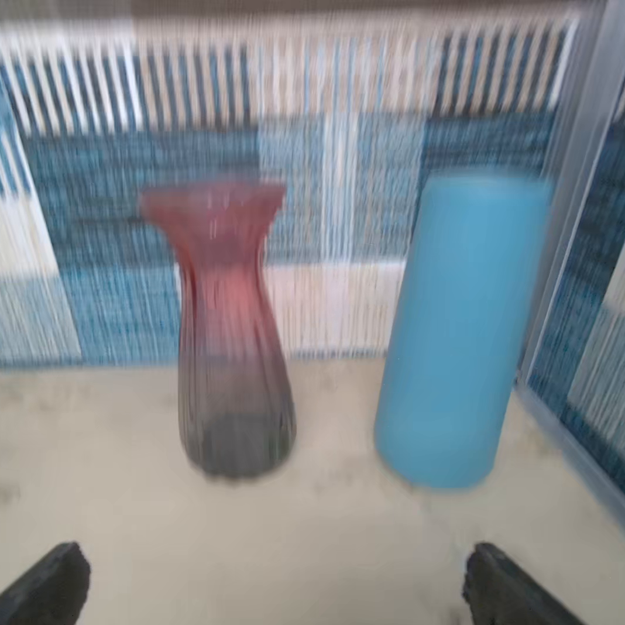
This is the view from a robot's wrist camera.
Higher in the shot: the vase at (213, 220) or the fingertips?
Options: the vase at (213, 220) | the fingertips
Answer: the vase at (213, 220)
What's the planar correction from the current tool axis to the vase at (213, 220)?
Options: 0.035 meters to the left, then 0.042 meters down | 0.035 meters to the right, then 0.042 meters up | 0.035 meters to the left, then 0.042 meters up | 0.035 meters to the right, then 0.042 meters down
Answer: 0.035 meters to the left, then 0.042 meters up
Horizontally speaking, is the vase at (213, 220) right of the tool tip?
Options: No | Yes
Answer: No
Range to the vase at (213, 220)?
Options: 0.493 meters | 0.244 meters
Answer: 0.244 meters
